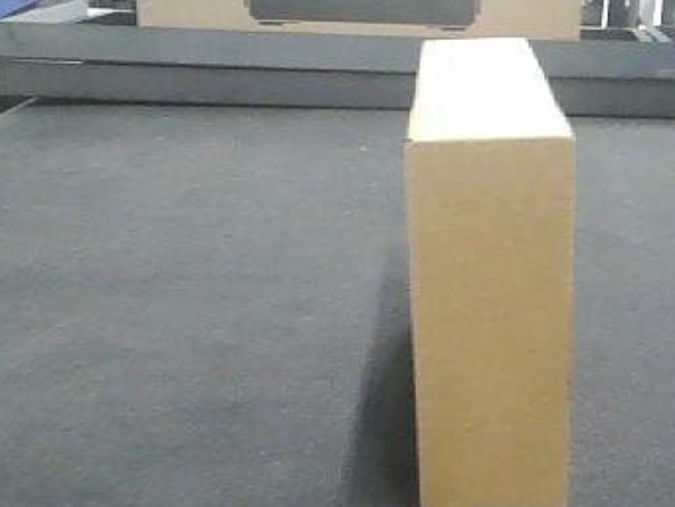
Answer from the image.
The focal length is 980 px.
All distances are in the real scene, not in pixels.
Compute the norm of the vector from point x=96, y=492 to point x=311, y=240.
Roughly 30.9 cm.

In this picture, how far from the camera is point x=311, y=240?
About 68.0 cm.

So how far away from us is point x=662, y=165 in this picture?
About 85.7 cm.

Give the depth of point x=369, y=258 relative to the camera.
Point x=369, y=258 sits about 64.4 cm away.

